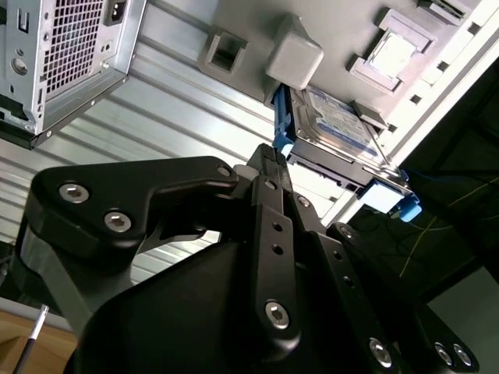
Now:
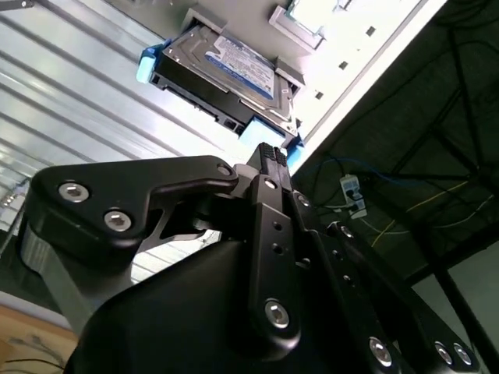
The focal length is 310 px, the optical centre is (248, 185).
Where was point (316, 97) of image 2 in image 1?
[389, 129]
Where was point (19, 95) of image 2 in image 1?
[111, 154]
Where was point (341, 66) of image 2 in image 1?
[413, 100]
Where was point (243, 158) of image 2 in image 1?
[318, 190]
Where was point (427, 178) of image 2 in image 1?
[471, 173]
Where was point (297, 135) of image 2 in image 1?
[410, 189]
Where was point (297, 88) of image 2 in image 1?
[380, 130]
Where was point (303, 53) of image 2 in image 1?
[380, 94]
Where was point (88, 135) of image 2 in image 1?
hidden
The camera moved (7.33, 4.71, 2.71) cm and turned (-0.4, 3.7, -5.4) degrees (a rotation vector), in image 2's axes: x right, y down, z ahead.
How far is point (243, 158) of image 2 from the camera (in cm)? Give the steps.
Match in image 1: (318, 190)
Lens distortion: small
Without the rotation = (318, 190) rotated by (0.4, -3.7, 5.4) degrees = (297, 193)
Shift in x = 297 - 243 = 54 px
Pixels from centre = 297 - 248 = 49 px
Depth = (focal length * move right - pixels from centre * move ahead) / shift = (310 * 7.33 - 49 * 2.71) / 54 = (2272.3 - 132.79) / 54 = 2139.51 / 54 = 39.6 cm
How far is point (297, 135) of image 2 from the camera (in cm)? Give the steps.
Match in image 1: (410, 189)
Lens distortion: small
Without the rotation = (410, 189) rotated by (0.4, -3.7, 5.4) degrees = (384, 201)
Shift in x = 384 - 297 = 87 px
Pixels from centre = 384 - 248 = 136 px
Depth = (focal length * move right - pixels from centre * move ahead) / shift = (310 * 7.33 - 136 * 2.71) / 87 = (2272.3 - 368.56) / 87 = 1903.74 / 87 = 21.9 cm
